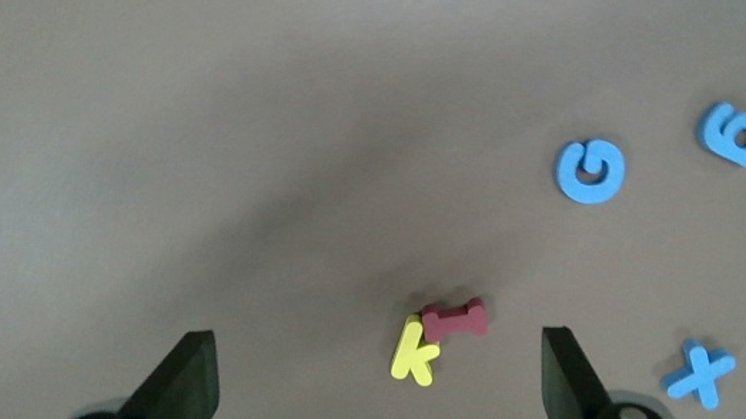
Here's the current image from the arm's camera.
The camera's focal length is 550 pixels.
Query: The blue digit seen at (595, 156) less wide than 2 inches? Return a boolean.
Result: true
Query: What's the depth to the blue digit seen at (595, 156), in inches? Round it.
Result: 10
